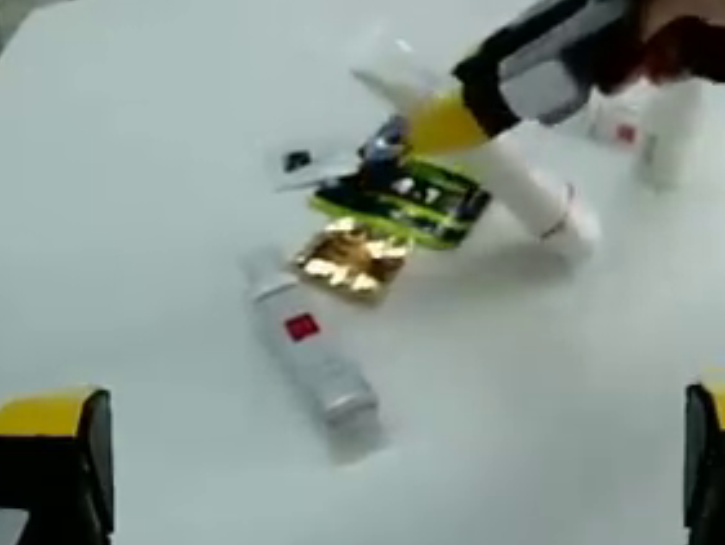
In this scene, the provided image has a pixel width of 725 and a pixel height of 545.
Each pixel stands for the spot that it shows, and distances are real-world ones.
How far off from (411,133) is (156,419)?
0.645ft

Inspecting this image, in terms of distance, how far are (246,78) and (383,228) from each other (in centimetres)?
28.8

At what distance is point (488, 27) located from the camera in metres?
0.63

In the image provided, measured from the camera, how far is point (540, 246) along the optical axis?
340 millimetres

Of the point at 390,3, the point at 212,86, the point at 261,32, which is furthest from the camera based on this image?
the point at 390,3

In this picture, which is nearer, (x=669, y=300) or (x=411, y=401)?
(x=411, y=401)

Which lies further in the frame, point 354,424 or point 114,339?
point 114,339

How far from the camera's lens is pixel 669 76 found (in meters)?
0.23

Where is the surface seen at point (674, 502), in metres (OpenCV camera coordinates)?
(0.140, 0.115, 0.209)

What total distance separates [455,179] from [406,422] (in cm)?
20.1

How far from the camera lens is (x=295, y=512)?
0.740 ft

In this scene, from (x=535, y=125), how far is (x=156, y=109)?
36.5cm

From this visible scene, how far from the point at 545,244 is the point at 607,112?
161mm

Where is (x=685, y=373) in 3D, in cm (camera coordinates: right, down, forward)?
(17.3, 6.3, 25.9)

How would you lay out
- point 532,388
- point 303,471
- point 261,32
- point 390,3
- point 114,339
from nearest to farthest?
point 303,471
point 532,388
point 114,339
point 261,32
point 390,3

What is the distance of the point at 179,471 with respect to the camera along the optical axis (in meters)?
0.24

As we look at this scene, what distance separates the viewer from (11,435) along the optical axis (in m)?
0.08

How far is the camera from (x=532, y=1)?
718 millimetres

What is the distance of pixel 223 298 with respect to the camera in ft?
1.05

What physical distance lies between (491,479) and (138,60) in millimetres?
608

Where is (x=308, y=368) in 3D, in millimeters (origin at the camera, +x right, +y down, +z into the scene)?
(-25, 45, 250)

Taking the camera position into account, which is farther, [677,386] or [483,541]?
[677,386]

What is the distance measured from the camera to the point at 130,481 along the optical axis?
0.23 metres
